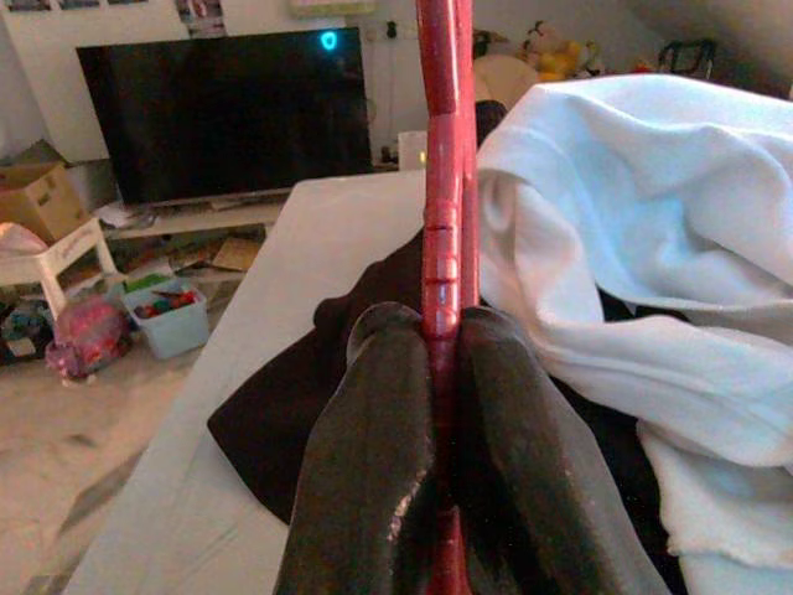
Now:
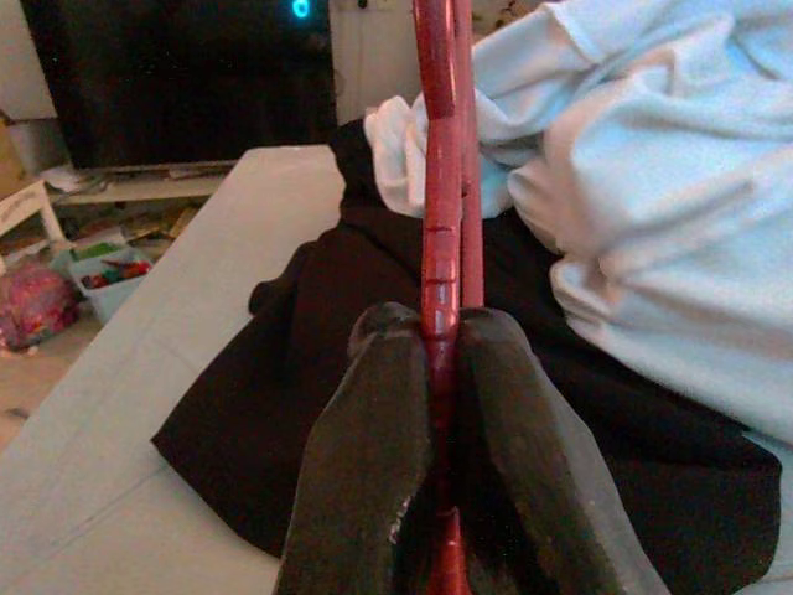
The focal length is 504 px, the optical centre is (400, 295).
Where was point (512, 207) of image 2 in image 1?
hidden
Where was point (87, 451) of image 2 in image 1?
[201, 477]
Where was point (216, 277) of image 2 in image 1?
[290, 308]
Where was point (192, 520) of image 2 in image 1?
hidden
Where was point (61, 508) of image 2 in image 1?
[187, 530]
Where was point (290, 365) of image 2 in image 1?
hidden
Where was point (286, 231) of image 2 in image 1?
[349, 260]
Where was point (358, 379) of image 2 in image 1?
on the gripper
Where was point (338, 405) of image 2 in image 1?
on the gripper
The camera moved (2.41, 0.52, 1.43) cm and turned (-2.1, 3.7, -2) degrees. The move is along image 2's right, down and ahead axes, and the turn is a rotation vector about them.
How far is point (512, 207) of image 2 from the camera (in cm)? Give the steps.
Same point in image 1: hidden, so can't triangulate
Depth ~ 30.1 cm
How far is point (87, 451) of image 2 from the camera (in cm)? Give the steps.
Same point in image 1: (201, 477)
Lens distortion: small
Without the rotation = (201, 477) rotated by (2.1, -3.7, 2) degrees = (159, 454)
Parallax in x = 159 - 87 = 72 px
Pixels from centre = 159 - 400 = -241 px
Depth = (focal length * move right - pixels from centre * move ahead) / parallax = (504 * 2.41 - (-241) * 1.43) / 72 = (1214.64 - (-344.63)) / 72 = 1559.27 / 72 = 21.7 cm
